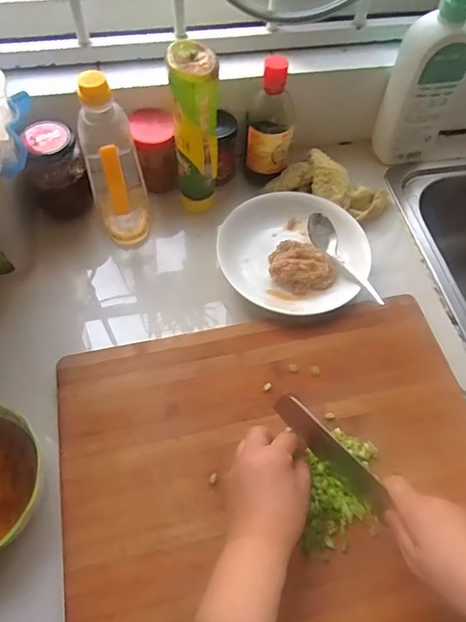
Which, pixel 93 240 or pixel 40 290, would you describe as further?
pixel 93 240

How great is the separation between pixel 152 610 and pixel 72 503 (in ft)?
0.409

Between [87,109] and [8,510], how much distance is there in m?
0.439

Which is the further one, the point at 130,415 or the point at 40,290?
the point at 40,290

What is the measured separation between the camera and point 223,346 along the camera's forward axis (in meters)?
0.549

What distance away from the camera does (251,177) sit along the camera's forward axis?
730 mm

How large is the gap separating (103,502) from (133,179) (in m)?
0.389

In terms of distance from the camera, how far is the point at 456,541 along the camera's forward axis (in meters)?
0.339

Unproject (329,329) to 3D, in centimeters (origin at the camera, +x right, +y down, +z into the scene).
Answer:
(12.1, 2.3, 56.9)

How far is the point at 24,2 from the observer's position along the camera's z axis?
56.9 cm

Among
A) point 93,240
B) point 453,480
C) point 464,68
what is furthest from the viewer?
point 93,240

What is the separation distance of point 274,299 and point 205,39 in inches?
15.39

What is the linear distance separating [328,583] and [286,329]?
0.277 m

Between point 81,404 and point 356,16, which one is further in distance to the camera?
point 356,16

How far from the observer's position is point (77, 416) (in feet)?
1.620

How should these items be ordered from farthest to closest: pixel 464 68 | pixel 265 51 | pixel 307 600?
pixel 265 51
pixel 464 68
pixel 307 600

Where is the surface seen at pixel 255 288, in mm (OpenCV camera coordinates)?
(29, -30, 599)

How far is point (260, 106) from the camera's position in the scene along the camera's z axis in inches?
24.90

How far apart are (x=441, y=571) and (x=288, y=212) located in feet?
1.585

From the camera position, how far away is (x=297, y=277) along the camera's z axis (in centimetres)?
59.6

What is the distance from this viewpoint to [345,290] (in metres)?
0.586

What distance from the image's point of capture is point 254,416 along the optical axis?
50.2 cm

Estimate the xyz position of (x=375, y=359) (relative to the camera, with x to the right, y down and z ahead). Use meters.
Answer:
(0.172, 0.058, 0.544)
